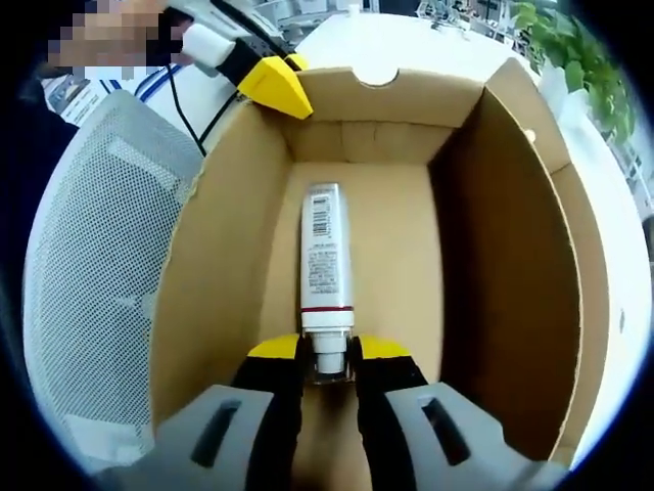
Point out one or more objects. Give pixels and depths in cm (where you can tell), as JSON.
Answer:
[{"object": "grey mesh chair", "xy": [92, 297]}, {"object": "white tube", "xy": [325, 264], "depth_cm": 11.3}]

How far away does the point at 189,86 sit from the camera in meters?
1.185

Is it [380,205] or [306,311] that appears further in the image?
[380,205]

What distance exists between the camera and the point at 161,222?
184mm

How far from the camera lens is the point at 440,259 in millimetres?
134

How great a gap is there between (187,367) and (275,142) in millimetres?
149

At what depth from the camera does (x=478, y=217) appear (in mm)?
117

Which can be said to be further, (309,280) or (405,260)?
(405,260)

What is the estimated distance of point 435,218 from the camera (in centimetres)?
14.6

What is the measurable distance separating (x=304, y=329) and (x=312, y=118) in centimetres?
13.7

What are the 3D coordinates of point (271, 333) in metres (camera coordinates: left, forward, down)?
(0.037, 0.130, 0.061)

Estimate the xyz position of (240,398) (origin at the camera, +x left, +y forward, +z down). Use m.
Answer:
(0.028, 0.052, 0.051)

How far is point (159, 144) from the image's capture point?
0.532 ft

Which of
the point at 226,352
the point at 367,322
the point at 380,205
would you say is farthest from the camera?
the point at 380,205

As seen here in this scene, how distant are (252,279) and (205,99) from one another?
7.142 feet

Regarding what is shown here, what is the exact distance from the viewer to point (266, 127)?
12.7 cm

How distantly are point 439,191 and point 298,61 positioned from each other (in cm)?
14.8

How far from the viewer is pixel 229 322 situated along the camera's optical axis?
0.329 ft
